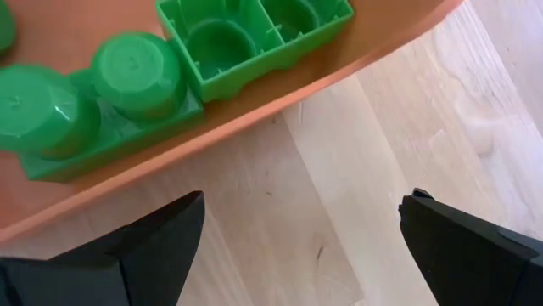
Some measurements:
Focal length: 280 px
1. Does the orange tray at [64, 26] lie closer than 8.3 centimetres to the tips of the claw?
1: No
2: Yes
1: No
